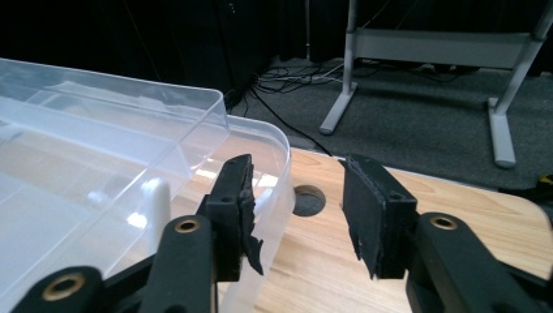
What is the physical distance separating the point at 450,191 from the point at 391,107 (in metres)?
1.326

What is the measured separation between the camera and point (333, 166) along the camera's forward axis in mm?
384

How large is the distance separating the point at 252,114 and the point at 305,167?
1316 millimetres

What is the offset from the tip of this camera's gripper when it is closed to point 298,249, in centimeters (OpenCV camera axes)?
(1.5, 9.0, 18.8)

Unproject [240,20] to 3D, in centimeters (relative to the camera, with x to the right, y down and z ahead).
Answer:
(-19.2, -76.0, 156.3)

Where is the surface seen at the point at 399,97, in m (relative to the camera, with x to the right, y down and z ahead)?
(0.708, -0.343, 1.604)

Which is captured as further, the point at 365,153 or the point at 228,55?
the point at 228,55

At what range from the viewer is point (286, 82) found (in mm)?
1873

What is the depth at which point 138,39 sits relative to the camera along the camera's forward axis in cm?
140.0

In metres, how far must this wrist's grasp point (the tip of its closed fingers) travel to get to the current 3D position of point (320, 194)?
0.246

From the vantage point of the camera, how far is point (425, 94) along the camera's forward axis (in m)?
1.595

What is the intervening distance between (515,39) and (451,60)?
23.2 cm

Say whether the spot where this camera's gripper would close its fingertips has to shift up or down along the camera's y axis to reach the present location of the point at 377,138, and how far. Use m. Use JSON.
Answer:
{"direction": "up", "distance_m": 0.098}

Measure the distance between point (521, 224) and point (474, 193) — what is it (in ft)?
0.167

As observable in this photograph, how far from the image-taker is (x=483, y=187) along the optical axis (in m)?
1.113

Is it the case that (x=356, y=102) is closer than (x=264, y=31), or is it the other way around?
(x=356, y=102)

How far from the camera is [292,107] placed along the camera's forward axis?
165.8 centimetres

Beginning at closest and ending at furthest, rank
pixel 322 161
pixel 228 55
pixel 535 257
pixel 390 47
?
pixel 535 257, pixel 322 161, pixel 390 47, pixel 228 55

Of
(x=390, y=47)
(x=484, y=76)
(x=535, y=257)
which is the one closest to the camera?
(x=535, y=257)

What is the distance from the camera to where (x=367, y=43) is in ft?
4.700

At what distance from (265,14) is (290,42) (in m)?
0.271

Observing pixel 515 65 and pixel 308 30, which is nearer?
pixel 515 65

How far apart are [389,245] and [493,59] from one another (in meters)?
1.590

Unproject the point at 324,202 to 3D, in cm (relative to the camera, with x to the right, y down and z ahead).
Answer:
(5.9, 5.5, 34.1)

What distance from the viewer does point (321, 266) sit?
0.283 metres

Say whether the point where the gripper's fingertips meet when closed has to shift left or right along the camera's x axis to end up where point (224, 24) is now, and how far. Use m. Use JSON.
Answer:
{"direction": "left", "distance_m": 0.265}

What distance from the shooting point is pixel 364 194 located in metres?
0.083
